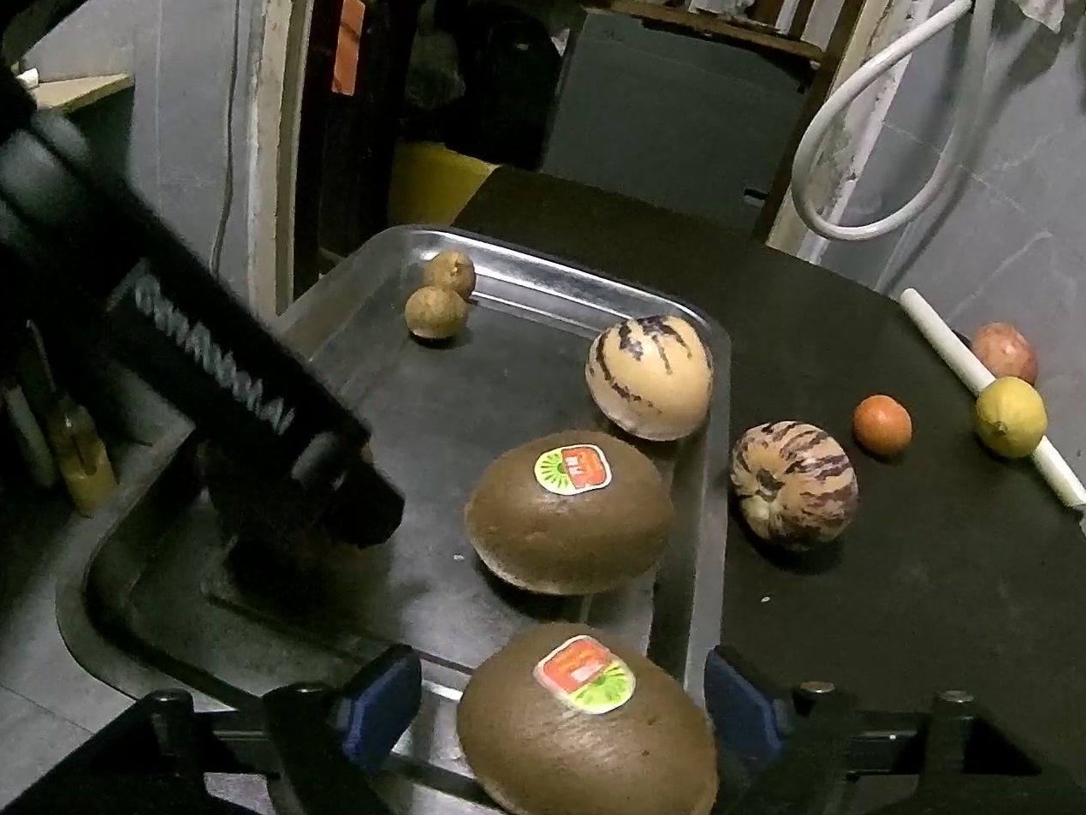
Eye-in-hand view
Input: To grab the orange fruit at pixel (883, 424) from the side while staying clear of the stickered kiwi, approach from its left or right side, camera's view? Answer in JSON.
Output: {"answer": "right"}
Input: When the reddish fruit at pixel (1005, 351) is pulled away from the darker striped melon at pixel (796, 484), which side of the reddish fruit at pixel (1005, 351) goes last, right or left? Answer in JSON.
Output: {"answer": "left"}
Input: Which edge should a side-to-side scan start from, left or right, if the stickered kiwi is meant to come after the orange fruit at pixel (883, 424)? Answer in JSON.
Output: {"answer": "right"}
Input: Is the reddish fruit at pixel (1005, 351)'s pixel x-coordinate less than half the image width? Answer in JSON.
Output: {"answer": "no"}
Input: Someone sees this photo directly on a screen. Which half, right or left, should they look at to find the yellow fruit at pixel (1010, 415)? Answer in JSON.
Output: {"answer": "right"}
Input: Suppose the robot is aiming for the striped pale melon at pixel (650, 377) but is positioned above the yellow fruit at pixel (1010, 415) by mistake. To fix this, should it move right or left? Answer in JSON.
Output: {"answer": "left"}
